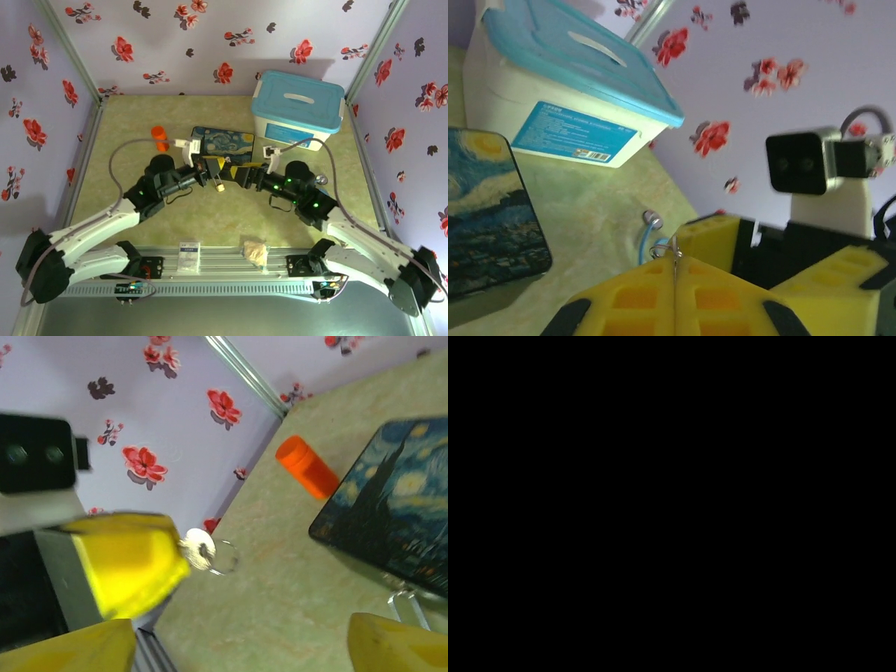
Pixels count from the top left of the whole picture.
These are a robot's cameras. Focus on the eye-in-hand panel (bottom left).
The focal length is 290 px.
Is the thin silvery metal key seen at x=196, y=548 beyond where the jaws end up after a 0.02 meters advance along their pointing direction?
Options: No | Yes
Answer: Yes
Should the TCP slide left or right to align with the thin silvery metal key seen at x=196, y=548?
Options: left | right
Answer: left
